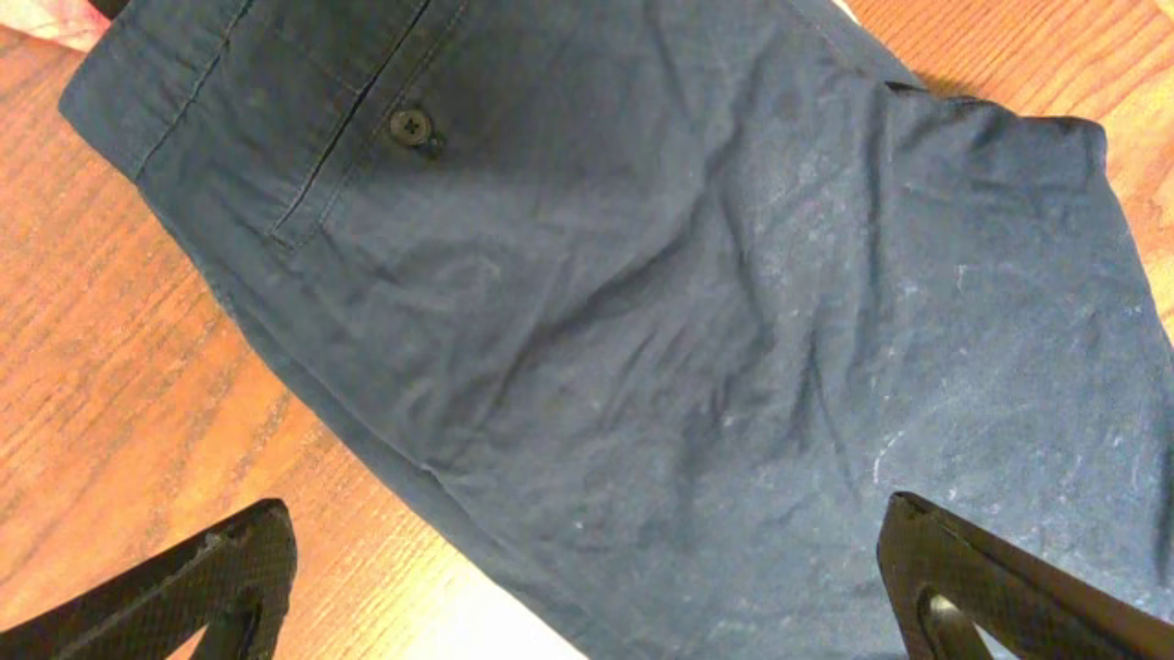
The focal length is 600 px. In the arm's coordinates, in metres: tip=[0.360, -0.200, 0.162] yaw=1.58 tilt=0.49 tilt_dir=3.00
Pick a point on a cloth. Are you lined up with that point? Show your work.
Cloth: at (683, 290)
Spot straight below the gripper: (553, 431)
Error right in the image ~ 0.053 m
Error up in the image ~ 0.059 m
Image right, in the arm's axes = (cos(yaw), sin(yaw)) = (cos(1.58), sin(1.58)) = (-0.009, 1.000)
Image up, in the arm's axes = (-sin(yaw), cos(yaw)) = (-1.000, -0.009)
Move = error right * image right + error up * image up = 0.053 * (-0.009, 1.000) + 0.059 * (-1.000, -0.009) = (-0.059, 0.052) m
New position = tip + move = (0.360, -0.200) + (-0.059, 0.052) = (0.301, -0.148) m
Length of the move = sqrt((-0.059)**2 + 0.052**2) = 0.079 m
Lined up (within 0.02 m)? 0.079 >= 0.02, so no
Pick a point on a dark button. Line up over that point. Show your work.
Dark button: at (409, 120)
Spot straight below the gripper: (553, 431)
Error right in the image ~ -0.059 m
Error up in the image ~ 0.124 m
Image right, in the arm's axes = (cos(yaw), sin(yaw)) = (cos(1.58), sin(1.58)) = (-0.009, 1.000)
Image up, in the arm's axes = (-sin(yaw), cos(yaw)) = (-1.000, -0.009)
Move = error right * image right + error up * image up = -0.059 * (-0.009, 1.000) + 0.124 * (-1.000, -0.009) = (-0.123, -0.060) m
New position = tip + move = (0.360, -0.200) + (-0.123, -0.060) = (0.237, -0.260) m
Length of the move = sqrt((-0.123)**2 + (-0.060)**2) = 0.137 m
Lined up before moving (within 0.02 m)? 0.137 >= 0.02, so no
